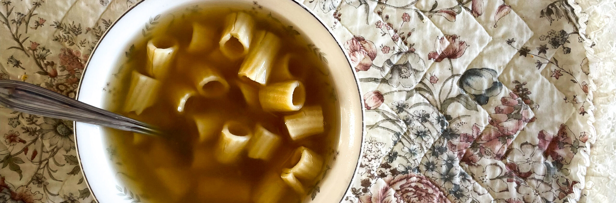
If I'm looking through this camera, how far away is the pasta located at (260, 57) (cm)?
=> 22.9
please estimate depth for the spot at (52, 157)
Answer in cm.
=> 24.2
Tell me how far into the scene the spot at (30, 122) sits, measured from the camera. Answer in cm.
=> 24.2
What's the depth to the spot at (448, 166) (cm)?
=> 24.6
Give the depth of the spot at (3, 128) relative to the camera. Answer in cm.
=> 24.2
